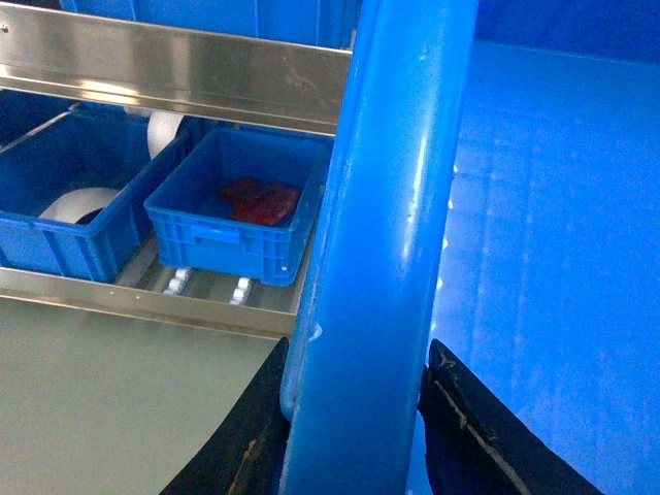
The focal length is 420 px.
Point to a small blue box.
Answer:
[243, 210]

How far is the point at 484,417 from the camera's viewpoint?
0.068 metres

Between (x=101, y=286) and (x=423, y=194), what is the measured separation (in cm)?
91.1

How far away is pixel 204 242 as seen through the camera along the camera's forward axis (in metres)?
0.838

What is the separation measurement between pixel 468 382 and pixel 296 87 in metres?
0.478

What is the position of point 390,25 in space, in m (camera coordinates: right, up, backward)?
(0.009, 0.041, -0.072)

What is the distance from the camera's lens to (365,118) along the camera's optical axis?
0.070 m

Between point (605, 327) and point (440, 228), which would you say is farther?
point (605, 327)

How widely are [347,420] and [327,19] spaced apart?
0.454 m

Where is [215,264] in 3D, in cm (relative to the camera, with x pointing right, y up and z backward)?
(-26.3, -1.8, -87.4)

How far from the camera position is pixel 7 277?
2.713ft

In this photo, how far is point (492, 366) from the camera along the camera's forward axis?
20.8 cm

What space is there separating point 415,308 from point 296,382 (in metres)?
0.023

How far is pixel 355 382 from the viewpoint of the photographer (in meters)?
0.064

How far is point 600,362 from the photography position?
0.687 feet

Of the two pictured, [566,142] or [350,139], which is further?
[566,142]

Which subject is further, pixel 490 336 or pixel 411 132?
pixel 490 336

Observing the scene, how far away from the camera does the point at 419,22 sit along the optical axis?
0.236 feet
